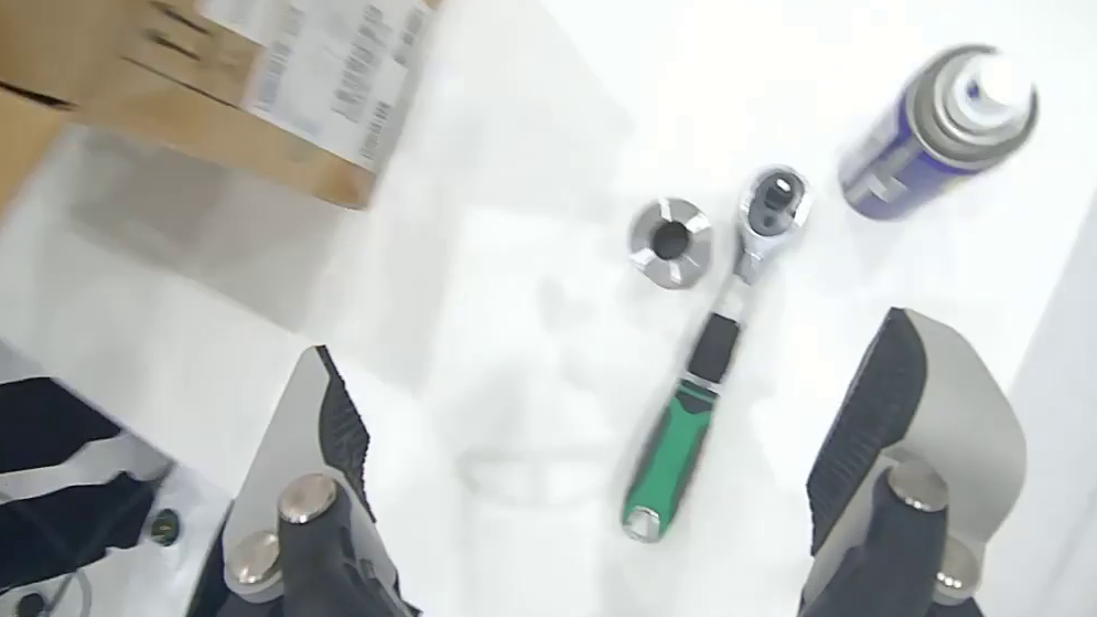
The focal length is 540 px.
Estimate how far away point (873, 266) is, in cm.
27.5
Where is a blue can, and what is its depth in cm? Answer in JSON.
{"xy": [966, 110], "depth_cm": 17.1}
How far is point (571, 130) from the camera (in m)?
0.304
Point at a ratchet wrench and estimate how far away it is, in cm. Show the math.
Pixel: (775, 204)
Opposite edges: (629, 535), (790, 170)
Size in the image = sqrt((790 - 629)^2 + (535 - 170)^2) = 399 px
Actual size ≈ 19.7 cm
Depth = focal length * actual size / size in the image = 540 * 19.7 / 399 = 26.7 cm
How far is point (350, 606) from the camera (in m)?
0.066
